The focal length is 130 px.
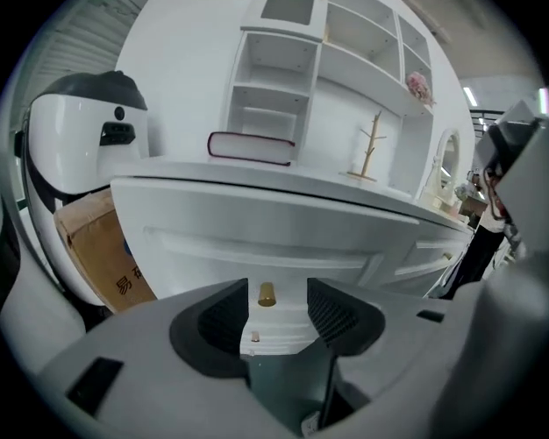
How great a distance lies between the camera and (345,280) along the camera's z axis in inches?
5.96

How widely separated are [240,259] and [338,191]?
0.117 meters

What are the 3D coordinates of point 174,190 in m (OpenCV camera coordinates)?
(-0.087, -0.025, 0.099)

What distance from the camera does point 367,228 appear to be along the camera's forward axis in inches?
4.65

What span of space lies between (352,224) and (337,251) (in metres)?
0.036

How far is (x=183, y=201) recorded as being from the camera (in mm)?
103

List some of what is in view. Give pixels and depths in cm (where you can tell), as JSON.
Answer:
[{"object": "wooden stand", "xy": [370, 151], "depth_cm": 52.3}, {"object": "cardboard box", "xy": [100, 248]}, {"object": "small brass knob", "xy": [266, 294], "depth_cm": 13.0}, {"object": "dark red book", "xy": [249, 147], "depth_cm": 21.6}]

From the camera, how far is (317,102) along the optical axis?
0.517 metres

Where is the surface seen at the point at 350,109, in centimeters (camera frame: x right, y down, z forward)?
(41.0, -60.0, 52.6)

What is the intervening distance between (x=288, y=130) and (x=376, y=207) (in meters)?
0.622

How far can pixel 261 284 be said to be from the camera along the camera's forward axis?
5.77 inches

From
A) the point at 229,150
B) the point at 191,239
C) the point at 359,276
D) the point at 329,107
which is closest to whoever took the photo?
the point at 191,239

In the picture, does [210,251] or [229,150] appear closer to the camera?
[210,251]

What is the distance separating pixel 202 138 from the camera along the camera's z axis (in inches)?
22.52

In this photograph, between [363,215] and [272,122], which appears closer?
[363,215]

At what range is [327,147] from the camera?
0.622 m

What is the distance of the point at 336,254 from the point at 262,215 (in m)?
0.091

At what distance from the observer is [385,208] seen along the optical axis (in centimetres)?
12.7
